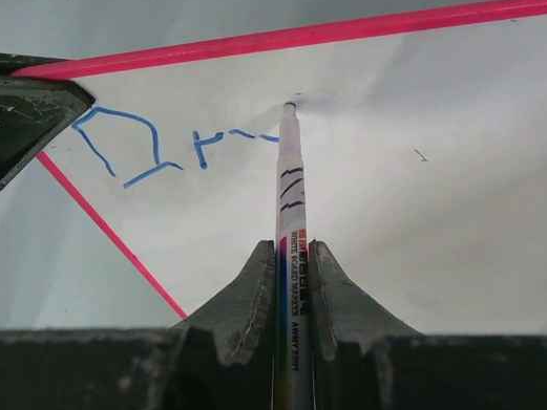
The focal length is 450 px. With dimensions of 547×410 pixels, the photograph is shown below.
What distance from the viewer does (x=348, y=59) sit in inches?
6.81

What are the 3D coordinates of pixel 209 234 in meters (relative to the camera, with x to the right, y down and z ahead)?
(-0.039, 0.018, 0.279)

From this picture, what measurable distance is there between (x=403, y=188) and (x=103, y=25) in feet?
1.17

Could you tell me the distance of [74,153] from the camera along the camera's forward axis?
230mm

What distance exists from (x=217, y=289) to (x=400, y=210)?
0.15 meters

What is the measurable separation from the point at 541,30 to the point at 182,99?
0.469 ft

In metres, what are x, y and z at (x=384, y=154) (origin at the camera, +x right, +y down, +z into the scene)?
(0.053, -0.024, 0.212)

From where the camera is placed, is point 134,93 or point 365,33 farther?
point 134,93

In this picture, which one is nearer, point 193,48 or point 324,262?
point 324,262

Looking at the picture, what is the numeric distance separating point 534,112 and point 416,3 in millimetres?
238

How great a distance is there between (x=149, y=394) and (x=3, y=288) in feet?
1.75

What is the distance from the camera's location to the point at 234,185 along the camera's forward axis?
0.787 ft

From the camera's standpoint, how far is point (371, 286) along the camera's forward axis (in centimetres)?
31.3

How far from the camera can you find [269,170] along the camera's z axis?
0.23m

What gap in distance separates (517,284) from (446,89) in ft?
0.59

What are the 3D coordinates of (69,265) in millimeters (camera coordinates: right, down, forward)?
(-206, 62, 468)

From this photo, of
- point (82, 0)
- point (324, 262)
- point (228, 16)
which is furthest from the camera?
point (82, 0)

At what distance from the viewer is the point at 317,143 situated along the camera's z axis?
0.21m

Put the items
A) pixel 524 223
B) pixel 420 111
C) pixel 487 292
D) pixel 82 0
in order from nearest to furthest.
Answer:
pixel 420 111, pixel 524 223, pixel 487 292, pixel 82 0

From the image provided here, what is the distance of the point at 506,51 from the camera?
164 millimetres

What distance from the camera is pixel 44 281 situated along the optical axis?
0.48 meters

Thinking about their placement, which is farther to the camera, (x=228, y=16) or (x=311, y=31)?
(x=228, y=16)

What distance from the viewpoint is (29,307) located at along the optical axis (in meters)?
0.48
